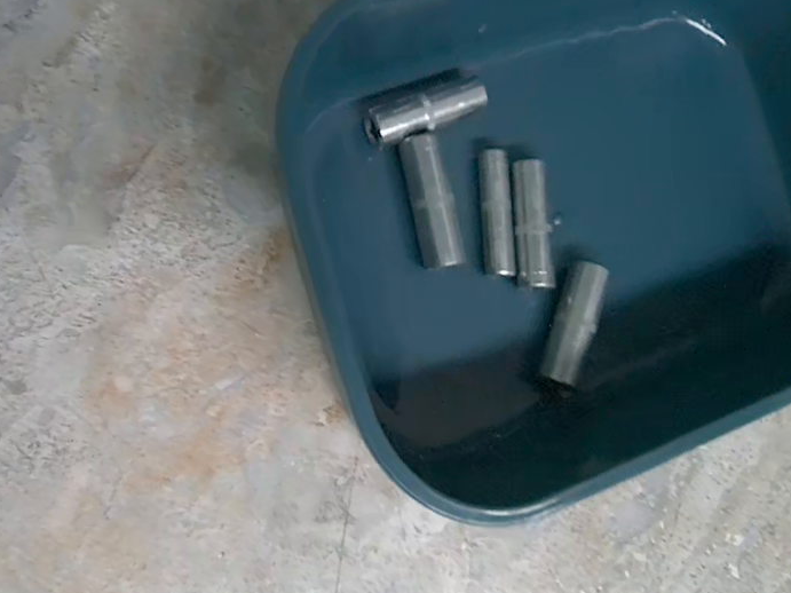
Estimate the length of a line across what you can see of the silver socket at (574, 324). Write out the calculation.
True span ≈ 4.7 cm
Edge pixels: (556, 381), (594, 263)
Span in pixels = √((594 − 556)² + (381 − 263)²) = 124 px
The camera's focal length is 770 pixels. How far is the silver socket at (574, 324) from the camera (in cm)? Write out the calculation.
Distance from the camera = focal length × true span / span in pixels = 770 × 4.7 / 124 = 29.2 cm
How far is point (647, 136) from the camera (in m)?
0.335
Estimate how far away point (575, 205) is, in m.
0.322
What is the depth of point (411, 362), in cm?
29.6
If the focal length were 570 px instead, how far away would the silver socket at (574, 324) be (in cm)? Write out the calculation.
Distance from the camera = focal length × true span / span in pixels = 570 × 4.7 / 124 = 21.6 cm
